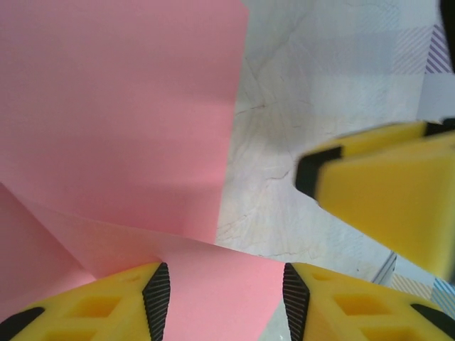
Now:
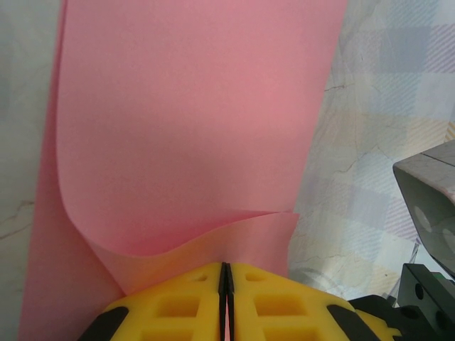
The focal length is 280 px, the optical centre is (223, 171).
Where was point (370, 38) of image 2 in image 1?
[290, 61]
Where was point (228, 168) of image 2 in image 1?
[142, 186]
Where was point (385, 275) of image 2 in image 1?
[357, 270]
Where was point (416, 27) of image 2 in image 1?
[347, 44]
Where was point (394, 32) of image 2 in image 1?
[319, 52]
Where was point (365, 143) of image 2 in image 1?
[301, 151]
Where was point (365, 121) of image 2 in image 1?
[298, 131]
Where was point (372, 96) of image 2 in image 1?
[302, 109]
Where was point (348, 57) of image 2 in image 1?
[264, 81]
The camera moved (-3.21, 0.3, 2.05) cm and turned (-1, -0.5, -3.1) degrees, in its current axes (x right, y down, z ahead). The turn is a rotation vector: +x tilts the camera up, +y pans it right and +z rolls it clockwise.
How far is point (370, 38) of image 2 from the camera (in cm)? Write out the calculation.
Same point in image 1: (290, 61)
Lens distortion: small
Without the rotation = (290, 61) rotated by (1, 0.5, 3.1) degrees = (299, 59)
Shift in x = 299 − 370 = -71 px
Pixels from centre = 299 − 223 = 76 px
Depth = (focal length × move right − pixels from centre × move ahead) ÷ shift = (280 × (-3.21) − 76 × 2.05) ÷ (-71) = (-898.8 − 155.8) ÷ (-71) = -1054.6 ÷ (-71) = 14.9 cm
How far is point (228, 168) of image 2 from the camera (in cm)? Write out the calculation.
Same point in image 1: (142, 186)
Lens distortion: small
Without the rotation = (142, 186) rotated by (1, 0.5, 3.1) degrees = (144, 177)
Shift in x = 144 − 228 = -84 px
Pixels from centre = 144 − 223 = -79 px
Depth = (focal length × move right − pixels from centre × move ahead) ÷ shift = (280 × (-3.21) − (-79) × 2.05) ÷ (-84) = (-898.8 − (-161.95)) ÷ (-84) = -736.85 ÷ (-84) = 8.8 cm
